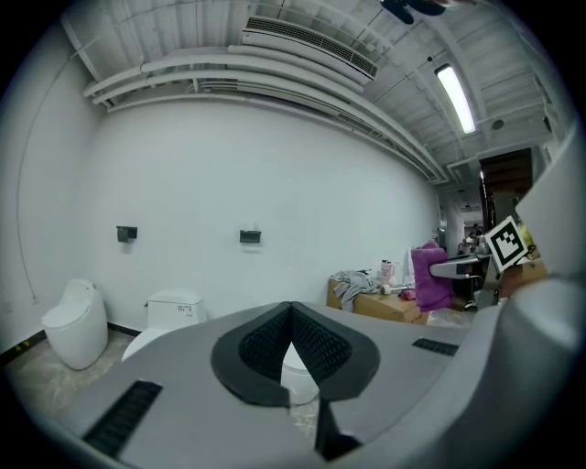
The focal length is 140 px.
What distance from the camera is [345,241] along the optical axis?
1.429m

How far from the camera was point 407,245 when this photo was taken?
1.892 metres

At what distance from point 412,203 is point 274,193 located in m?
2.472

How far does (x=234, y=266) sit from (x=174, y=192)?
80.6cm

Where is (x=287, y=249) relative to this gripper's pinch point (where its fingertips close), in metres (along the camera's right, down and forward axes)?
(-0.045, 0.078, 1.113)

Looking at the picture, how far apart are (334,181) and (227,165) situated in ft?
3.532

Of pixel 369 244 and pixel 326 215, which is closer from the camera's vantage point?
pixel 326 215

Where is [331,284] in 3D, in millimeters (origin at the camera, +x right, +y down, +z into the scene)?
(403, 491, 1292)

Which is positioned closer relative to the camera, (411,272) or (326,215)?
(326,215)

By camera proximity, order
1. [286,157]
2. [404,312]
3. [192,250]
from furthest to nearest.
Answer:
[286,157] > [192,250] > [404,312]

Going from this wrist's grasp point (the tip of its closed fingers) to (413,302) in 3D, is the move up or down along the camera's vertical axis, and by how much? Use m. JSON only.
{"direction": "down", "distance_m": 0.411}

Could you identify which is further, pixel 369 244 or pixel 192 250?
pixel 369 244

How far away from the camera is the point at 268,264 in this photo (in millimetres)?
1171

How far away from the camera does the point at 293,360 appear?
519 millimetres

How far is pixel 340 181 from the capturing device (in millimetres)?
1426

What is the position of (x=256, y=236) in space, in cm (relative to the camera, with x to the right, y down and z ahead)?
(-27.4, 1.5, 107.9)

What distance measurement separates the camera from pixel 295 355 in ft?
1.809

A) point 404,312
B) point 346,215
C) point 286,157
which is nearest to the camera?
point 404,312

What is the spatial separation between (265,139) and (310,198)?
0.726 m

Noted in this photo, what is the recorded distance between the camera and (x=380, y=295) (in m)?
0.891

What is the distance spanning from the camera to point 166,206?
35.30 inches

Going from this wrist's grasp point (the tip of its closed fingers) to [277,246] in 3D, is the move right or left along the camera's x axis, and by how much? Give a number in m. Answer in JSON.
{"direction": "left", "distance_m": 0.124}

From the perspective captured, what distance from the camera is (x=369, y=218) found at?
1561 millimetres

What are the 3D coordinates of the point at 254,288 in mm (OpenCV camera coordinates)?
(-320, 460, 1126)

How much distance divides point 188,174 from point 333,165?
1444mm

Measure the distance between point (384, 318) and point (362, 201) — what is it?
1.274 meters

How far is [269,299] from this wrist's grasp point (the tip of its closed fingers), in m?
1.196
